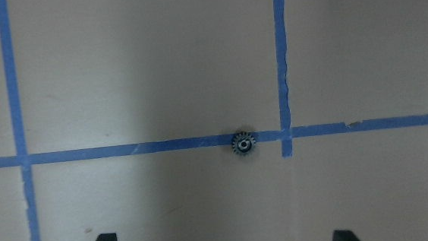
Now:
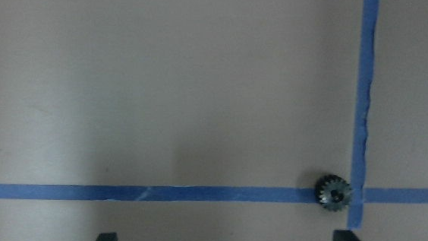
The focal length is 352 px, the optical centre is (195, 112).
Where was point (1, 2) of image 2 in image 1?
out of view
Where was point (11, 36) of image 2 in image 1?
out of view
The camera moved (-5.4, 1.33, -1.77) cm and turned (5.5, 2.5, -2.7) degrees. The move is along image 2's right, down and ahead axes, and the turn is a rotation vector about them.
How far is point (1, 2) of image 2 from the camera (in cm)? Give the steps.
Match in image 1: out of view, so can't triangulate
Depth ~ 22.3 cm
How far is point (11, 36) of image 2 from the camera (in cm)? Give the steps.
Match in image 1: out of view, so can't triangulate
Depth ~ 22.5 cm
